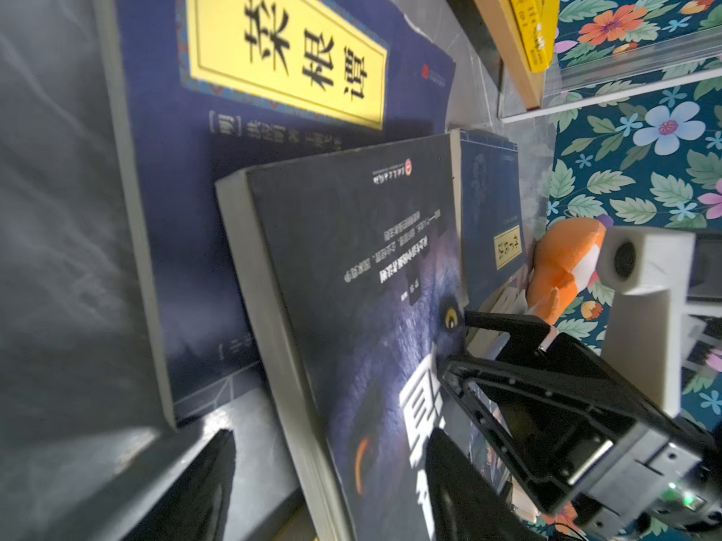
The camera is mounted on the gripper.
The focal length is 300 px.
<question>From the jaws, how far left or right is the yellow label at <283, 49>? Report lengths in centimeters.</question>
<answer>Left 1.3 centimeters.</answer>
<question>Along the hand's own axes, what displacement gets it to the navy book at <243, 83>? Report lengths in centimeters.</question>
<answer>Left 2.3 centimeters, up 9.4 centimeters, forward 3.2 centimeters.</answer>
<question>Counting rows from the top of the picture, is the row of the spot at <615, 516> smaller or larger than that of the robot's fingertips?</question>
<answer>Larger.</answer>
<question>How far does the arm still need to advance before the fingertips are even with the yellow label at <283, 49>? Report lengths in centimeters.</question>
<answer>~4.5 centimeters.</answer>
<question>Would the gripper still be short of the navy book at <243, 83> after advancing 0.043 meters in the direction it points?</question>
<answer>No.</answer>
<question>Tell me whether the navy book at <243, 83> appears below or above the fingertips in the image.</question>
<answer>Above.</answer>
